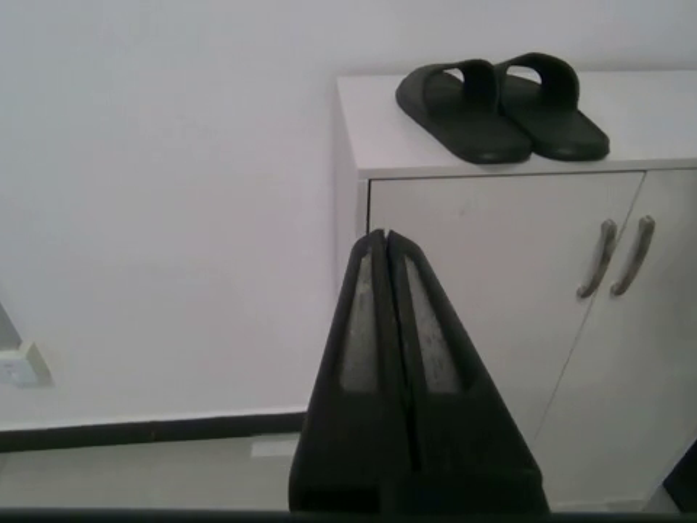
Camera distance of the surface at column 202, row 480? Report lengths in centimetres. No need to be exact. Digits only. 88
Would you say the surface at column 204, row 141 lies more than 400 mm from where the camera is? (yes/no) Yes.
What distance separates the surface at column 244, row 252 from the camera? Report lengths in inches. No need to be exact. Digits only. 28
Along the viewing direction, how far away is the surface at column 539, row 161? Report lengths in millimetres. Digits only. 382
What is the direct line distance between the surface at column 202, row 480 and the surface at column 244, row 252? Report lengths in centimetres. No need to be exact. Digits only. 48
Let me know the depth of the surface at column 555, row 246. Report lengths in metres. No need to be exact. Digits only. 0.43
